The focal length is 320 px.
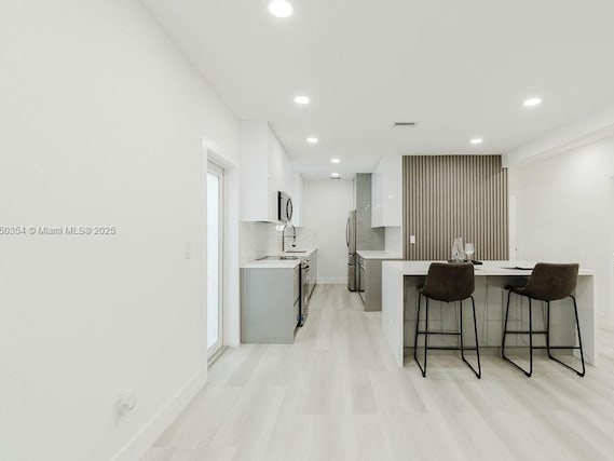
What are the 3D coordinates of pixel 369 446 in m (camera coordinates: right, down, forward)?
(0.38, 1.28, 1.92)

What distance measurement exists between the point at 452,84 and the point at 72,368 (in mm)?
3280

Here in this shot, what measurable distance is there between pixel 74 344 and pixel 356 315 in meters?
4.05

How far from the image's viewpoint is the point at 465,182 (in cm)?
541

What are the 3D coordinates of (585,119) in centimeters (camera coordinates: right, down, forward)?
(314, -125, 353)

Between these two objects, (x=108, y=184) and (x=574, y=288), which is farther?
(x=574, y=288)

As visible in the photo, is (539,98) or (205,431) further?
(539,98)

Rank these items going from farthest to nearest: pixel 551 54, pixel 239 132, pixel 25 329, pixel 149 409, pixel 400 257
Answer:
pixel 400 257, pixel 239 132, pixel 551 54, pixel 149 409, pixel 25 329

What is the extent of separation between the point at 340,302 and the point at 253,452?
408cm

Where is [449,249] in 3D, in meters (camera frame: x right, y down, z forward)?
(2.44, 0.33, 5.44)

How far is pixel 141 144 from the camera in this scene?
1884mm

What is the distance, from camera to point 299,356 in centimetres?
334

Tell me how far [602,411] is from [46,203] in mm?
3486

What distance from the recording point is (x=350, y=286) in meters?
6.97

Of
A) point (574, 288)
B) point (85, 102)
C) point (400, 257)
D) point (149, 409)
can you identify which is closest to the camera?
point (85, 102)

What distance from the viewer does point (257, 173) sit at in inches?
150

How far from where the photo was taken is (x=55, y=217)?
1329 millimetres

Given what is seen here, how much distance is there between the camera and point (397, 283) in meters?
3.17

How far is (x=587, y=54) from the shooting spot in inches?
91.0

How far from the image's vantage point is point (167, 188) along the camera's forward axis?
2.17 metres

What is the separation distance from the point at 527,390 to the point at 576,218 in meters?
3.58

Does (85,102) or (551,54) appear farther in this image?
(551,54)

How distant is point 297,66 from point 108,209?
177 cm
